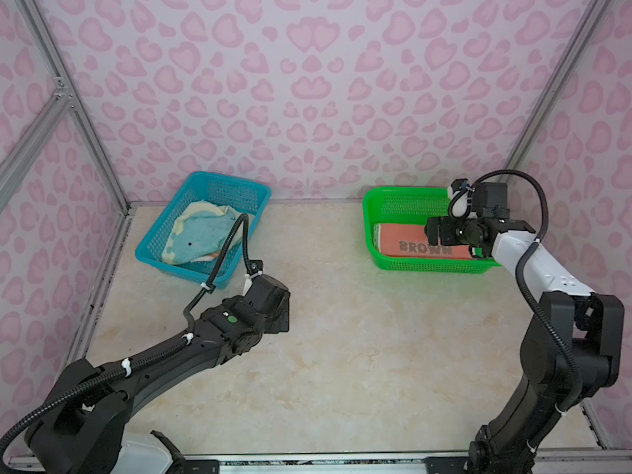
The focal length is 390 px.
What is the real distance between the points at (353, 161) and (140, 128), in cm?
61.0
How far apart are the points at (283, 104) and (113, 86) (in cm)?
43.0
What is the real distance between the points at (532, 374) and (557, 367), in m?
0.03
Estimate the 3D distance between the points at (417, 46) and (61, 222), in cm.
96.0
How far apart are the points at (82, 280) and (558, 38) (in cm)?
132.4
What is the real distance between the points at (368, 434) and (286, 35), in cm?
89.4
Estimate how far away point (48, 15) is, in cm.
84.5
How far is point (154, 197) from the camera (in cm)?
125.1
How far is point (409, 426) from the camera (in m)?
0.81
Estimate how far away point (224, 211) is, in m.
1.15
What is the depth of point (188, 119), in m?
1.04
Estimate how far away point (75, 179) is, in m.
1.02
